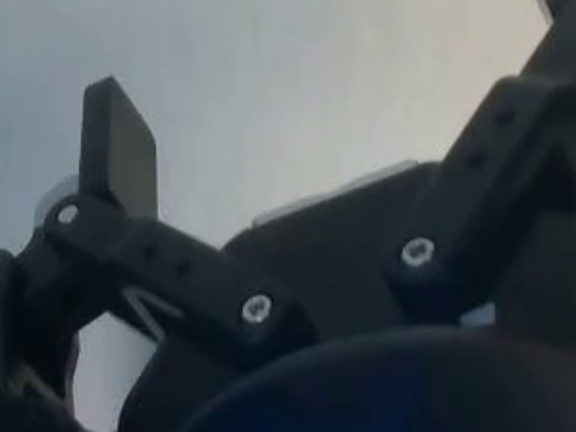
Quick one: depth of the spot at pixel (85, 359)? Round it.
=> 45 cm.
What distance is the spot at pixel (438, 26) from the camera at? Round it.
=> 36 cm.
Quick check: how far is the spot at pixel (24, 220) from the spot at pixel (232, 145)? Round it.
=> 8 cm.
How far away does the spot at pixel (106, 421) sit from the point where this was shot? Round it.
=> 47 cm.
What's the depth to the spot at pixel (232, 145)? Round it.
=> 38 cm.
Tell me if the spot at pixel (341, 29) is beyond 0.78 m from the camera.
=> No.
